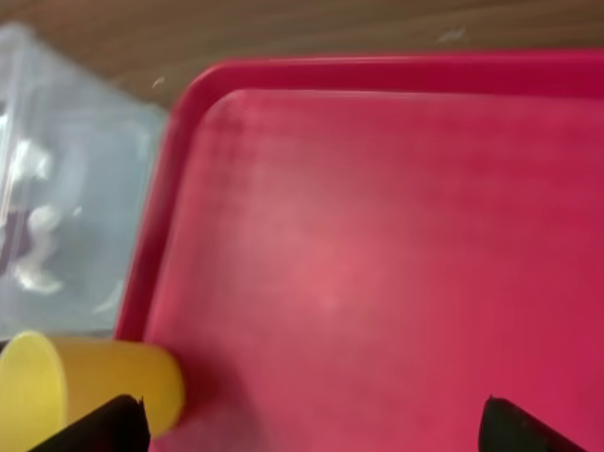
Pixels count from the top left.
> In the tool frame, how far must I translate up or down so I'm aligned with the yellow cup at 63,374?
7.0 cm down
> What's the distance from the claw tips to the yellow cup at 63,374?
16.7 cm
